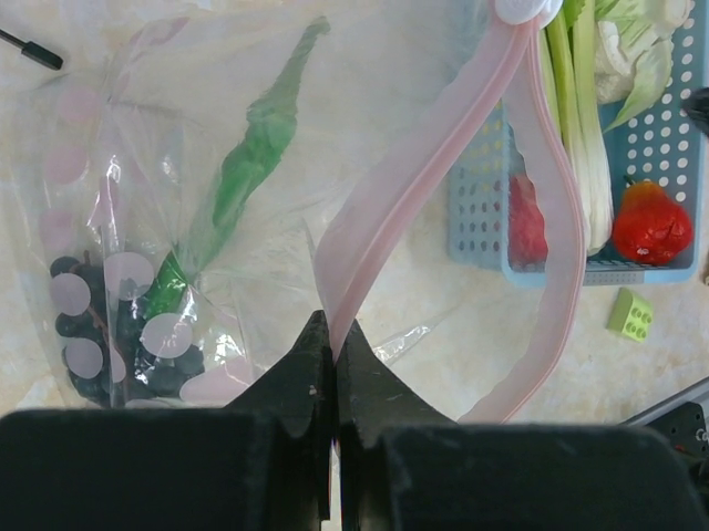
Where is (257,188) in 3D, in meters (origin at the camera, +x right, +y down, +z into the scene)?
(-0.074, -0.058, 0.360)

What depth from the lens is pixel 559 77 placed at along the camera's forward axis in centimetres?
38.7

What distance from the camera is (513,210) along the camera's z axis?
37.4cm

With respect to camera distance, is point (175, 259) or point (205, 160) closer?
point (175, 259)

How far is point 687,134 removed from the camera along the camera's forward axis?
42.8 centimetres

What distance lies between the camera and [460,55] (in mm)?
397

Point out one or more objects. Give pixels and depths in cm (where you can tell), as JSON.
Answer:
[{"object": "pod", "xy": [255, 155], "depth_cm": 35.7}, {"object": "bag", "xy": [188, 133], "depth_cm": 34.0}, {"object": "zipper", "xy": [415, 166]}]

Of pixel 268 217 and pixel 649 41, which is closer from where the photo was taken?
pixel 268 217

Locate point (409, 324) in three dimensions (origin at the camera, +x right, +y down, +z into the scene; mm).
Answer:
(47, 52, 419)

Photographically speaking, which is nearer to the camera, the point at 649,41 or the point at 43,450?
the point at 43,450

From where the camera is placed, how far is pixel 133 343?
29.6 centimetres

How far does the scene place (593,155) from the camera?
41.0 centimetres

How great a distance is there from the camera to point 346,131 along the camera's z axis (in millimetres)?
384

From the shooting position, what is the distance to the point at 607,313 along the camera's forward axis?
50.6cm

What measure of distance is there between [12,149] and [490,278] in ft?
1.277

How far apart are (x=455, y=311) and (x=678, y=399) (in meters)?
0.318

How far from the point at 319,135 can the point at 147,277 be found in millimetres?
170

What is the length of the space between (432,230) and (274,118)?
0.164 metres
